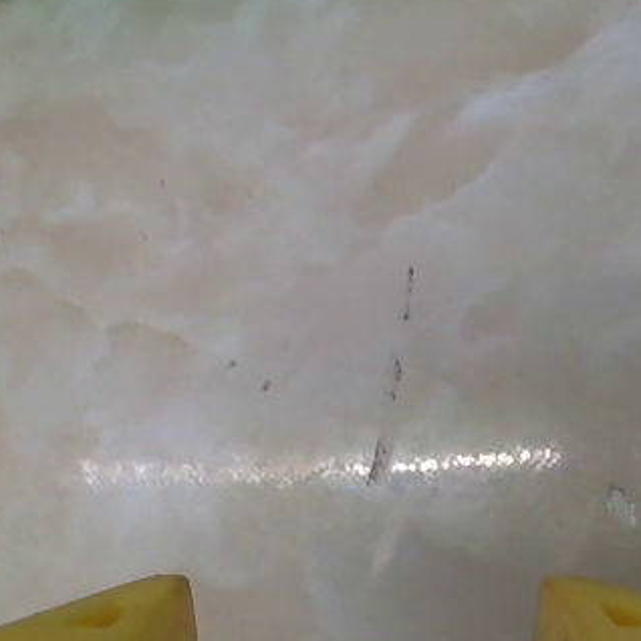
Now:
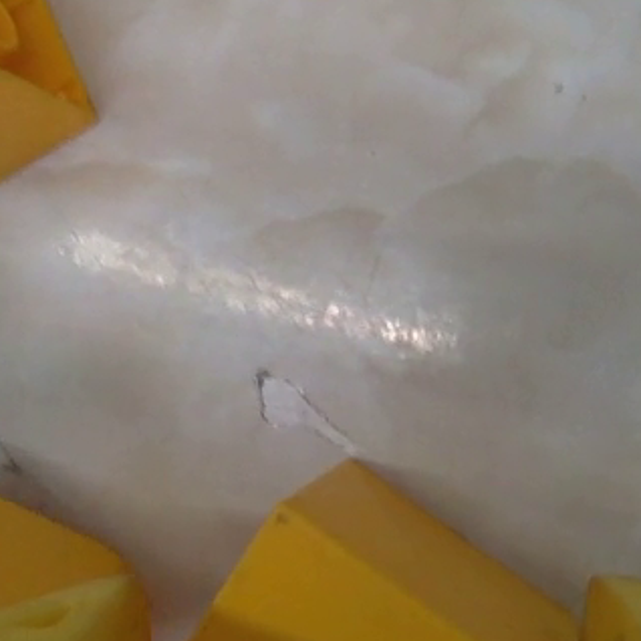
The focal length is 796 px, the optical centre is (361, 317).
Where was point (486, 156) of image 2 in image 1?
out of view
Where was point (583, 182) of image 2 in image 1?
[10, 282]
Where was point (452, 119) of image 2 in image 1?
out of view
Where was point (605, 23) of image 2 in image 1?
[6, 185]
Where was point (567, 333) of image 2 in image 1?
[17, 377]
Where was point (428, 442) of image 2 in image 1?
out of view
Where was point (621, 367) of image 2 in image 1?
[48, 388]
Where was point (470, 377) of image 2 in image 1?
out of view
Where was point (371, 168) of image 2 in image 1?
out of view
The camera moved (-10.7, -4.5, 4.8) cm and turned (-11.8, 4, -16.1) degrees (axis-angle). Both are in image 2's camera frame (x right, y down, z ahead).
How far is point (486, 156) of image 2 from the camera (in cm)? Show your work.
Same point in image 1: out of view, so can't triangulate
Depth by eye ≈ 11.2 cm
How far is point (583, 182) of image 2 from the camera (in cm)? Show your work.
Same point in image 1: (10, 282)
Lens distortion: small
With the camera's turn undone = (10, 282) rotated by (11.8, -4, 16.1) degrees = (-26, -2)
Parallax in x = -26 - 583 = -609 px
Pixels from centre = -26 - 361 = -387 px
Depth = (focal length · move right - pixels from centre · move ahead) / parallax = (796 · (-10.7) - (-387) · 4.8) / (-609) = (-8517.2 - (-1857.6)) / (-609) = -6659.6 / (-609) = 10.9 cm
